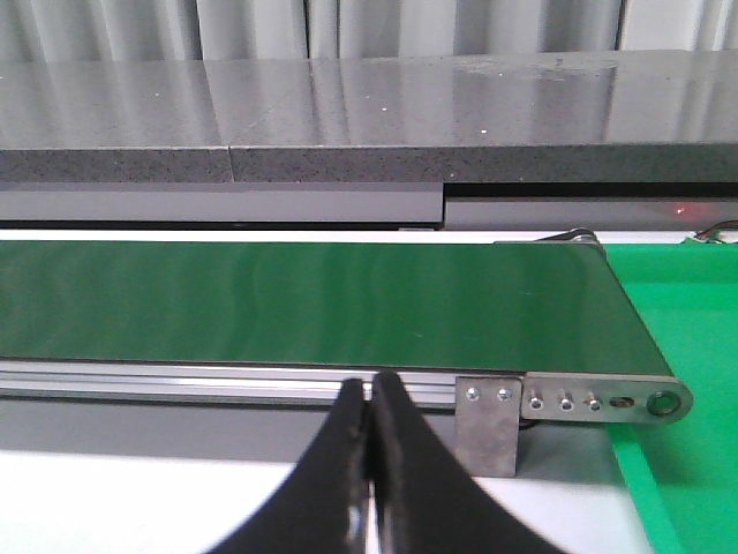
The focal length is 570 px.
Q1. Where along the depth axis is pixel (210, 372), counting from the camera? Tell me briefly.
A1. About 30.9 cm.

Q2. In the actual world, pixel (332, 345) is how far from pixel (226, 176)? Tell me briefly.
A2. Best guess: 33.1 cm.

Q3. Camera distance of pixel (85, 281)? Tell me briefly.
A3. Its depth is about 39.4 cm.

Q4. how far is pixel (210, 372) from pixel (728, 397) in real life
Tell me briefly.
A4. Around 32.2 cm, point to point.

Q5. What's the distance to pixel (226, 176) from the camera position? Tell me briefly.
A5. Around 59.1 cm.

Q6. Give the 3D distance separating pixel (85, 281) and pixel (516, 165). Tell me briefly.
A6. Roughly 39.3 cm in a straight line.

